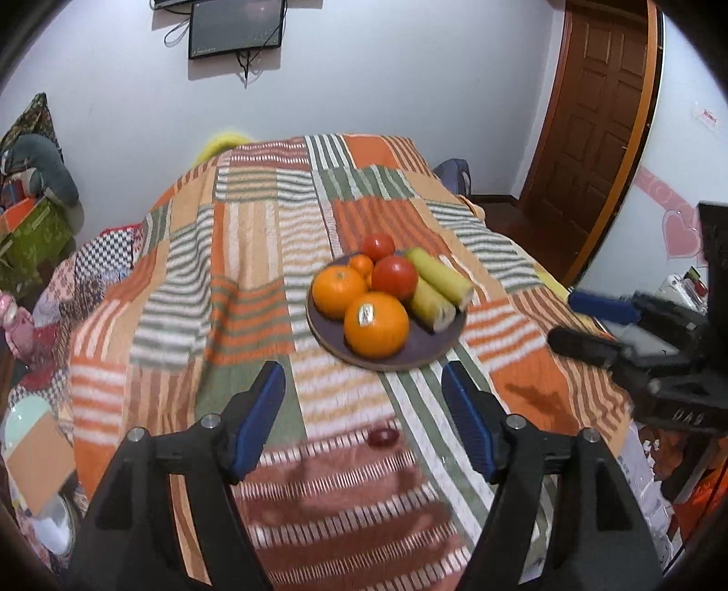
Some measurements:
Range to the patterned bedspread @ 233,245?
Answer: Roughly 38.2 cm
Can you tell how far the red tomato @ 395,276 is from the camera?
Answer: Roughly 29.1 cm
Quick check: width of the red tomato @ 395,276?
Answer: Roughly 4.9 cm
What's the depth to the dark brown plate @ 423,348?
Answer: Roughly 29.6 cm
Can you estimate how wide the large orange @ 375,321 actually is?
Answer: Roughly 6.4 cm
